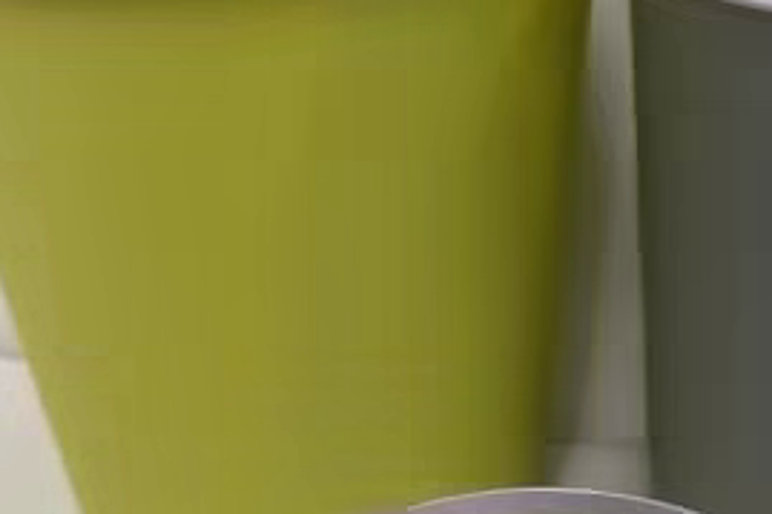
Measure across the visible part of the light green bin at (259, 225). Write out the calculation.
Physical size: about 16.9 cm
Edge pixels: (13, 311), (577, 106)
Apparent size = sqrt((577 - 13)^2 + (311 - 106)^2) = 600 px
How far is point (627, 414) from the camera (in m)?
0.486
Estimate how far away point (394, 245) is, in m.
0.288
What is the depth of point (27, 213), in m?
0.285
